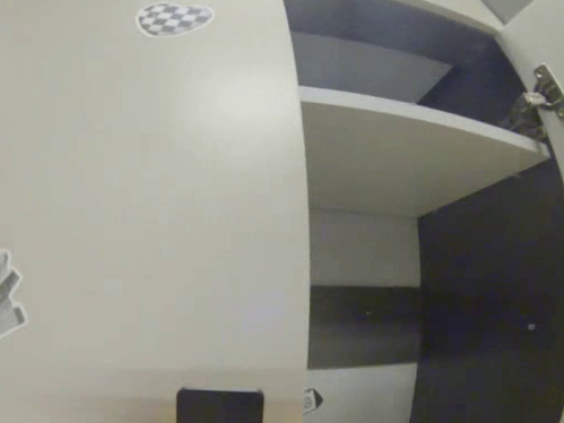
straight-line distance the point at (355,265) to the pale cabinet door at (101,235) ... 33.2 cm.
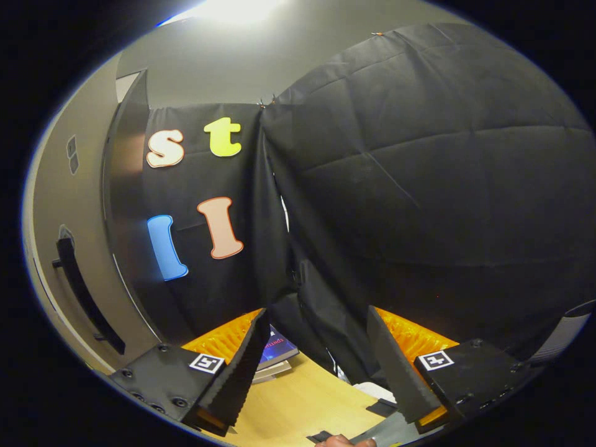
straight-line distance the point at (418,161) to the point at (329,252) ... 53.3 cm.
